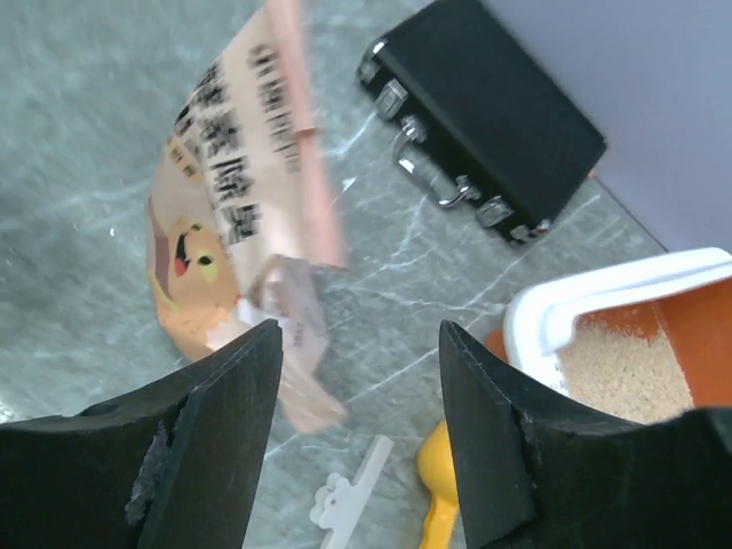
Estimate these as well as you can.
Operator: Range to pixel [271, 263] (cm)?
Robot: 25.6
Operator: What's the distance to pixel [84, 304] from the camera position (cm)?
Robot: 38.7
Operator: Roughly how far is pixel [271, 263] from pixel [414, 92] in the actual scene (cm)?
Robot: 33.6
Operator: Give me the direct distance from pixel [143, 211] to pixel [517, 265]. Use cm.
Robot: 43.1
